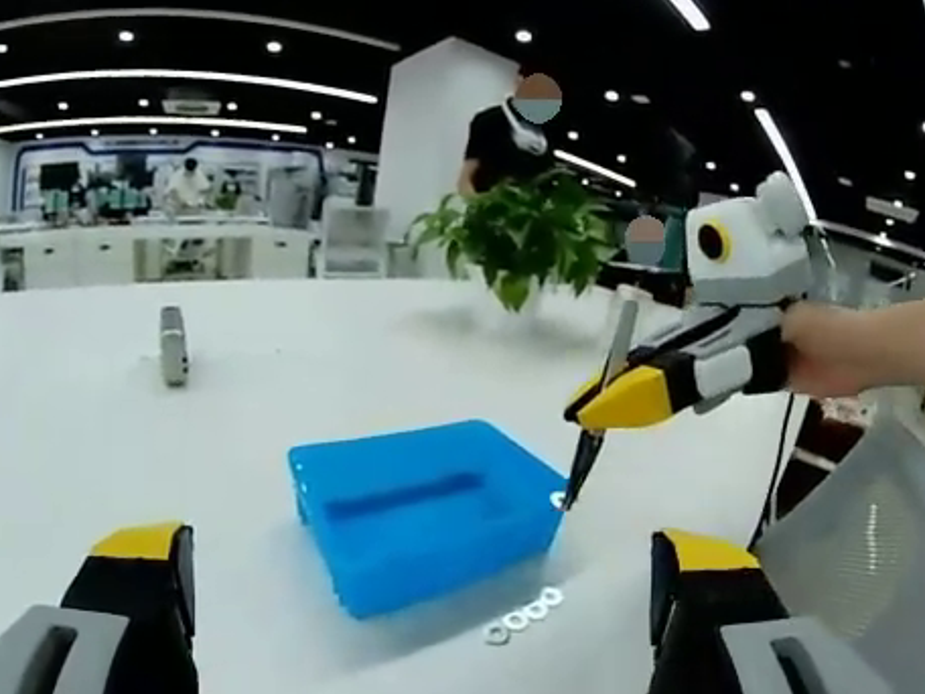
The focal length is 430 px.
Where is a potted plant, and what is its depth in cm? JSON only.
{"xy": [532, 234], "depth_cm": 72.4}
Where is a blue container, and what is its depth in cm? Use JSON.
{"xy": [414, 516], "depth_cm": 29.5}
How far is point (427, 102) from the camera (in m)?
3.195
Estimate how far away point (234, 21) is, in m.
2.870
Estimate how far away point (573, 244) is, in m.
0.722
